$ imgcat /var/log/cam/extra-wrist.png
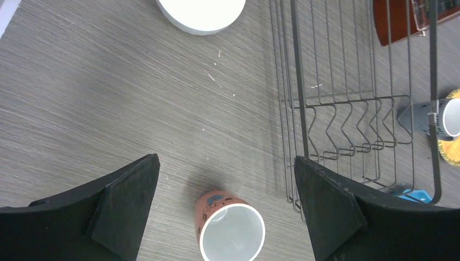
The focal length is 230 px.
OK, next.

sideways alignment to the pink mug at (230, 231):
Right 0.4cm
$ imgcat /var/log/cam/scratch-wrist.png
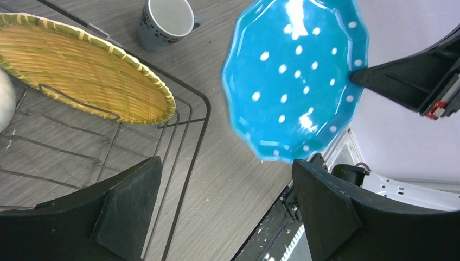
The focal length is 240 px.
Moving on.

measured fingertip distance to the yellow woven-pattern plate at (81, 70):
19.8cm
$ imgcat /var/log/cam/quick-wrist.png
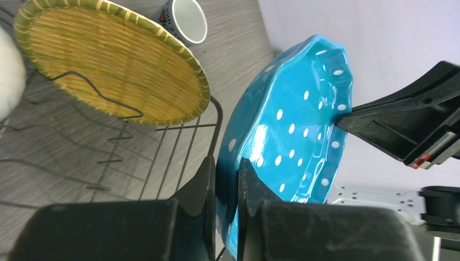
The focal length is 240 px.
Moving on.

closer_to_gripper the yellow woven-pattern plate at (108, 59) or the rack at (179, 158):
The yellow woven-pattern plate
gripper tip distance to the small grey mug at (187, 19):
29.4cm
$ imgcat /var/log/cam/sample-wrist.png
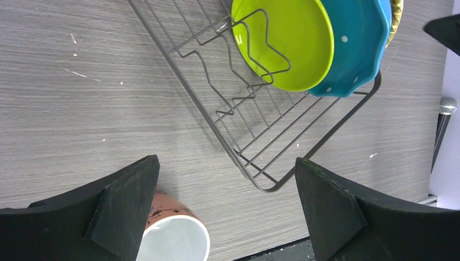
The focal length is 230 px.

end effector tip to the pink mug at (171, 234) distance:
19.4cm
